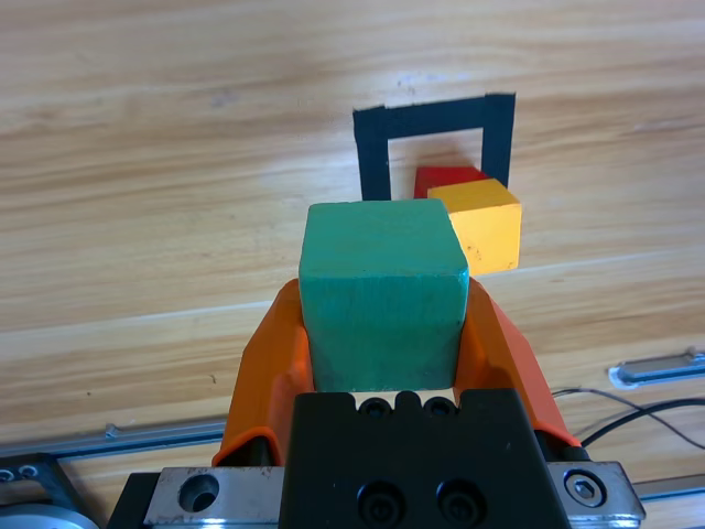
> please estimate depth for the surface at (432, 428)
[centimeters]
Close to 7cm.
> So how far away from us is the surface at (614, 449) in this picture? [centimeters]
Estimated at 45cm.
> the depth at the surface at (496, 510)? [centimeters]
6cm or so.
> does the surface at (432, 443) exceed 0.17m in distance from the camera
No
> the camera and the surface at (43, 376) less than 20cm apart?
No
